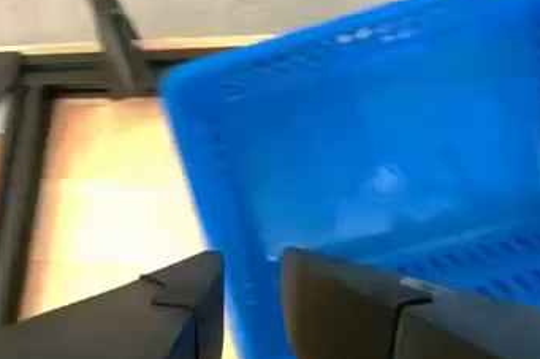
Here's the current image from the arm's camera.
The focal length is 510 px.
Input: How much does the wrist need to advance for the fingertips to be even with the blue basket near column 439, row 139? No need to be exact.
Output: 5 in.
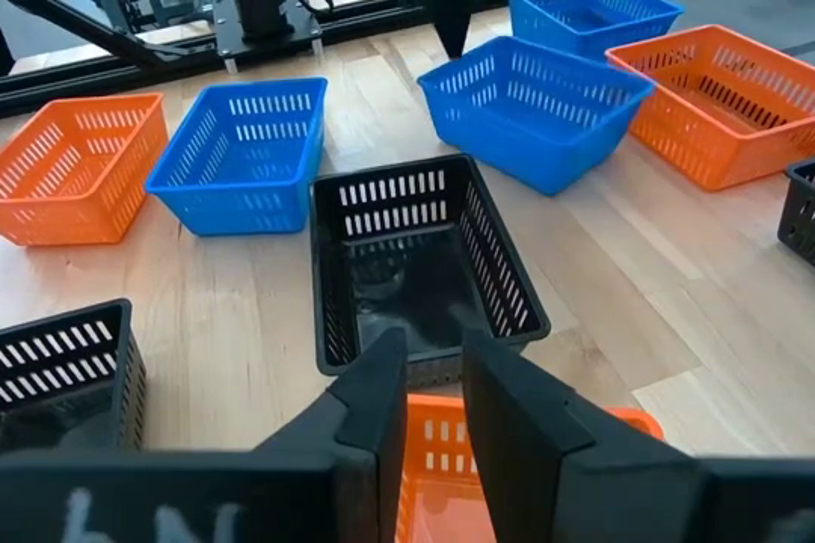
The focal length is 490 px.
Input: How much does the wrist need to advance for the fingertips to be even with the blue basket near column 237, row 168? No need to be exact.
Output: 14 in.
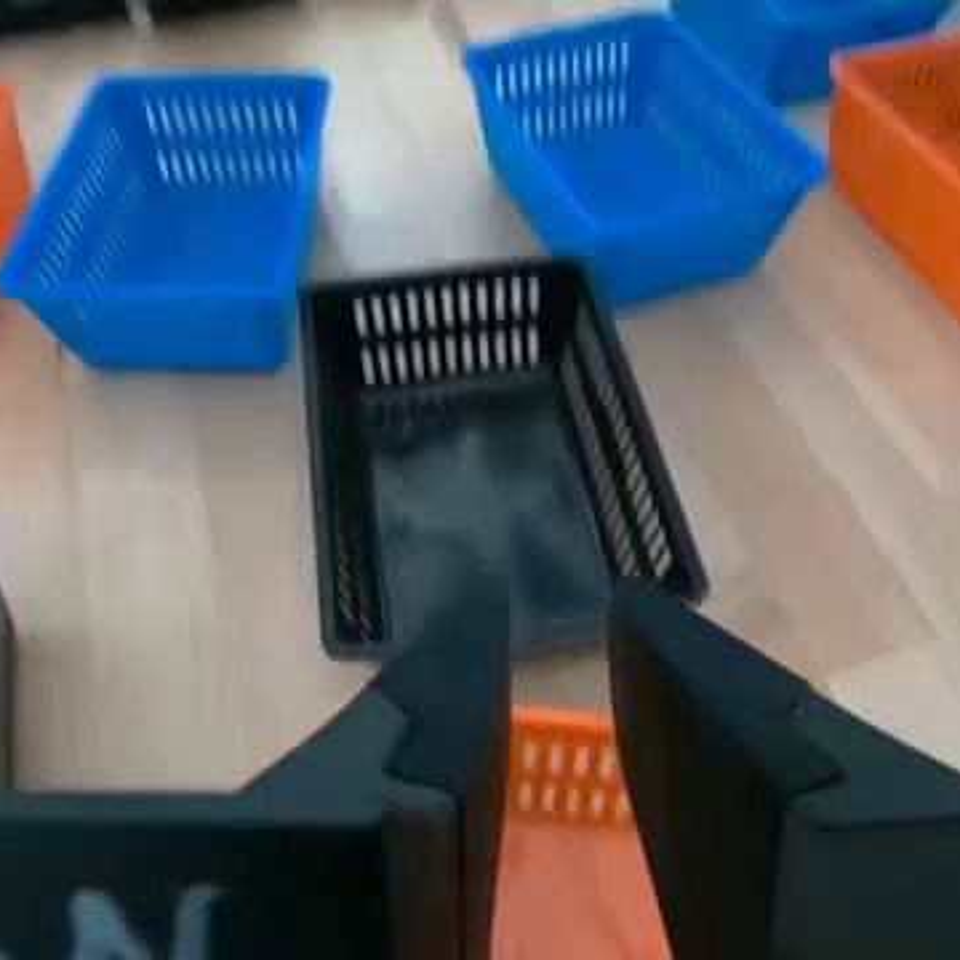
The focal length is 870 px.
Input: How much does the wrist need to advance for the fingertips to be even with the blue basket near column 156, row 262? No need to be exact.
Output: 13 in.
